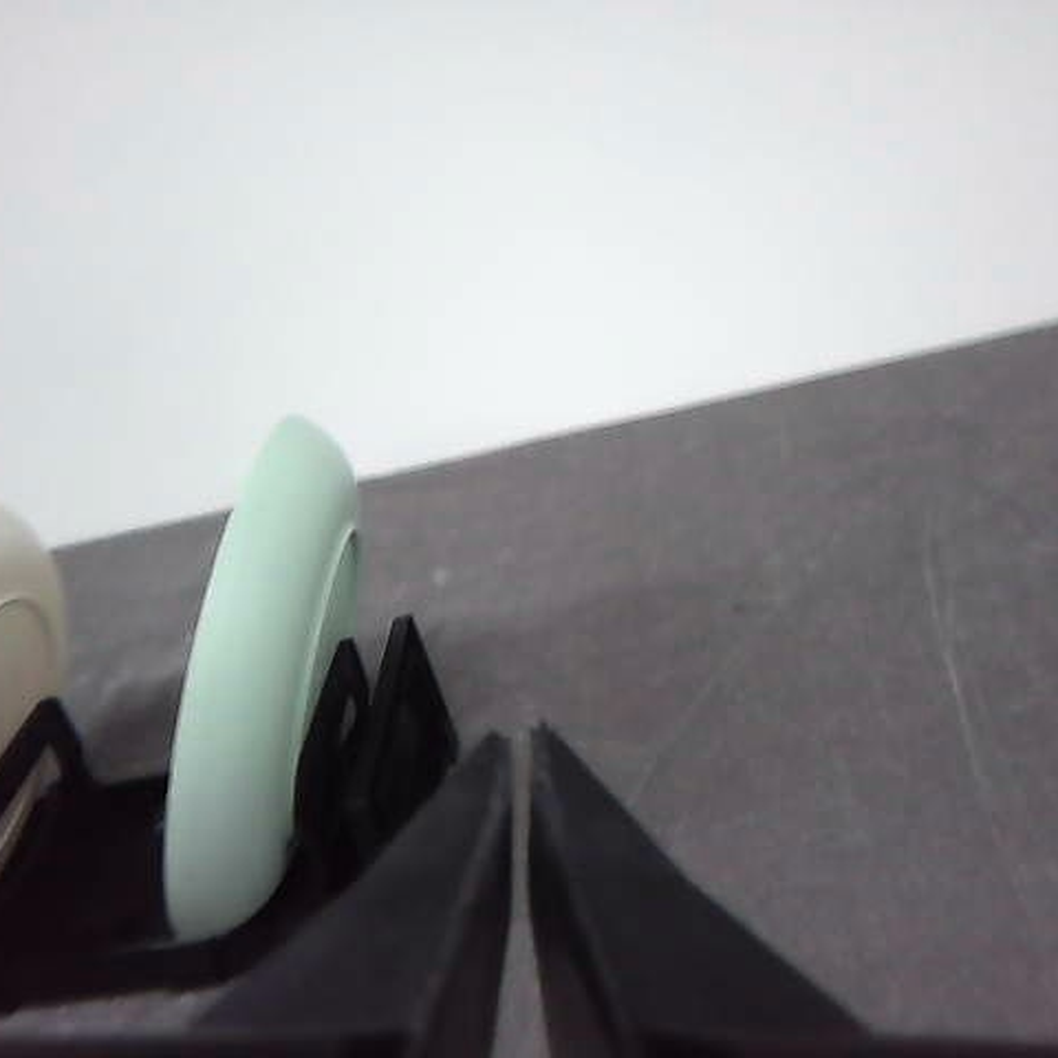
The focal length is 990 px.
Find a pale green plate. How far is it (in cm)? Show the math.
Pixel: (281, 600)
Edge pixels: (188, 938), (327, 436)
Span in pixels = √((327 − 188)² + (938 − 436)²) = 521 px
True span ≈ 17.6 cm
Depth = focal length × true span / span in pixels = 990 × 17.6 / 521 = 33.4 cm
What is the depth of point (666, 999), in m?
0.071
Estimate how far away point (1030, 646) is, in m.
0.436
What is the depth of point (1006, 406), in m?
0.636
